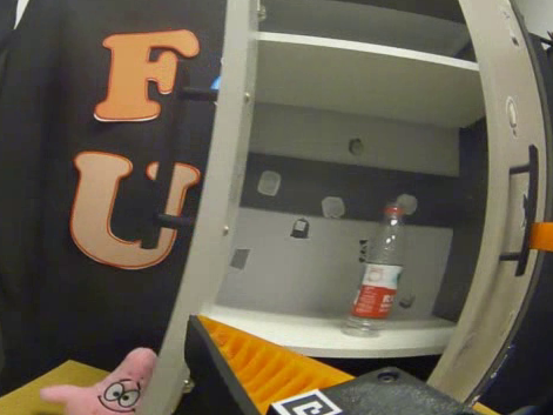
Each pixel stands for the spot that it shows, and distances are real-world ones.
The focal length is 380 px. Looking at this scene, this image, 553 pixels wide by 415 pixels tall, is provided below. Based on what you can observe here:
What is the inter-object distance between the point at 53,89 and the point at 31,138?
0.17m

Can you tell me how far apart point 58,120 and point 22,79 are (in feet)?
0.58

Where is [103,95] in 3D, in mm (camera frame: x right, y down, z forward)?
(-439, -331, 857)

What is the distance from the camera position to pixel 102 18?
868mm

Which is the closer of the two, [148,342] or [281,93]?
[281,93]

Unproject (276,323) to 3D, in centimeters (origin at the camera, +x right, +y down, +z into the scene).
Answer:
(1.7, 21.4, 60.4)

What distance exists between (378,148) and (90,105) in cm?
72.1

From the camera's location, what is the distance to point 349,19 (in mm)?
648

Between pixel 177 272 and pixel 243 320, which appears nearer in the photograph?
pixel 243 320

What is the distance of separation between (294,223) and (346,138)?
21.5 cm

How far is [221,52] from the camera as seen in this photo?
0.92m

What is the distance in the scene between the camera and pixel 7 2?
0.73 m

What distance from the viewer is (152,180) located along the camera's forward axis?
0.87m

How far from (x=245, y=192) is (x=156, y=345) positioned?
1.776ft

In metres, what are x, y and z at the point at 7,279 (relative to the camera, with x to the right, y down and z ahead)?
(-0.652, 0.245, 0.771)

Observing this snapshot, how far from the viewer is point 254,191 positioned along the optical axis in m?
0.72

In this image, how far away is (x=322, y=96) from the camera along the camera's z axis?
68.3 centimetres

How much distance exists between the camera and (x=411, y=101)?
0.66 m

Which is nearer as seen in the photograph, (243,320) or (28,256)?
(243,320)

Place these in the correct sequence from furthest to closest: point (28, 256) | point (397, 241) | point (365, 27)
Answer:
point (28, 256)
point (365, 27)
point (397, 241)

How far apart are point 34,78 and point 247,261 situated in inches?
30.76

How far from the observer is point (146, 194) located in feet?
2.85

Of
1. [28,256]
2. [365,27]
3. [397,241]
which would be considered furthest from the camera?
[28,256]
